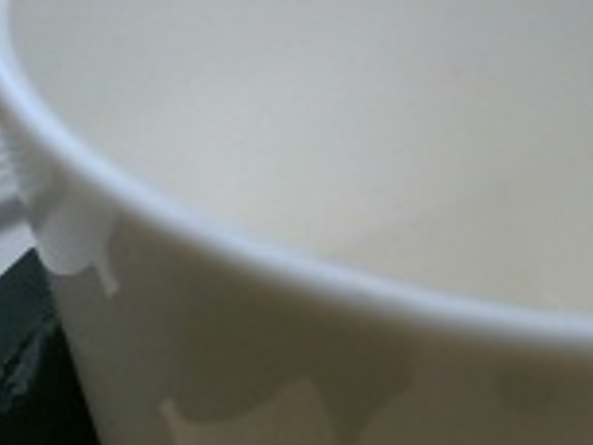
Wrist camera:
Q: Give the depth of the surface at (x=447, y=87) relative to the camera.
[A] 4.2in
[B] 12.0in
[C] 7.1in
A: A
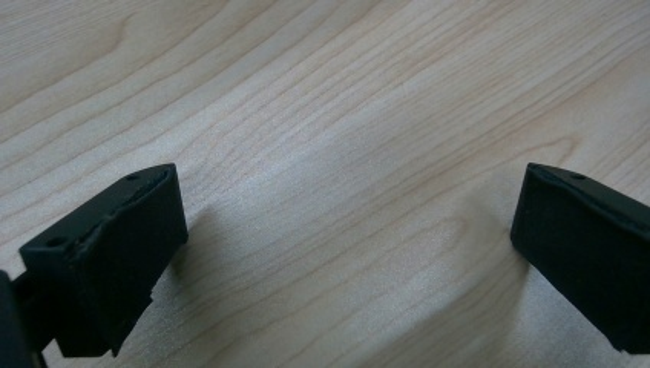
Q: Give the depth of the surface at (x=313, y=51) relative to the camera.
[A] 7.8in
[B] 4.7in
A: B
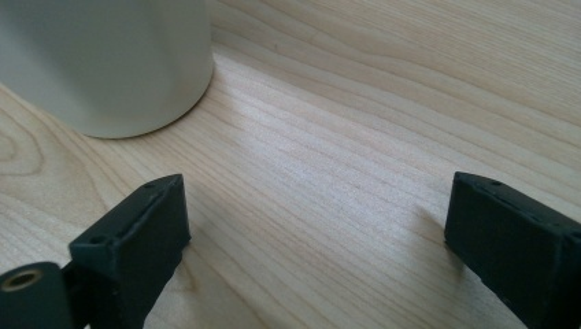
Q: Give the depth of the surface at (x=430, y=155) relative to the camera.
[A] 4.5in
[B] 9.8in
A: A
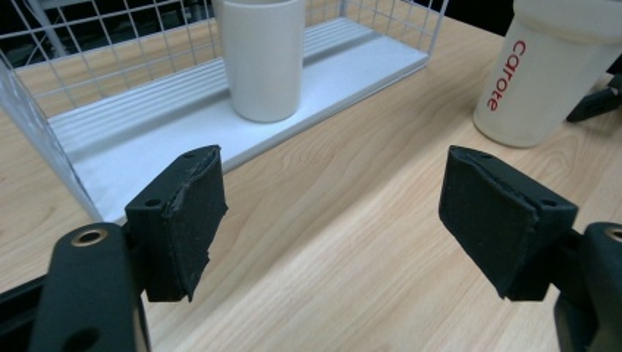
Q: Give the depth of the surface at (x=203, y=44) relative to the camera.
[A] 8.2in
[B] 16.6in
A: B
